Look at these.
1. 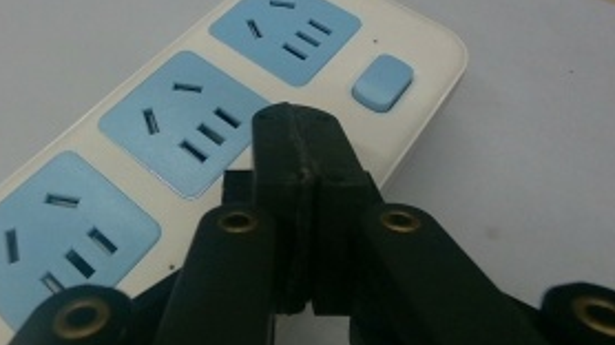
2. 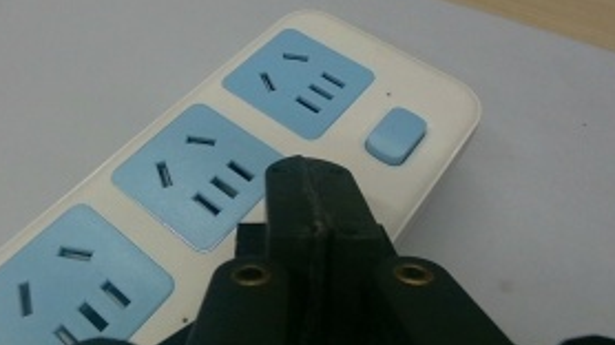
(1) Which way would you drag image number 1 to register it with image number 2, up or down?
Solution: down
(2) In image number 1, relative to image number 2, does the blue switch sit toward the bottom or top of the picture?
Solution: top
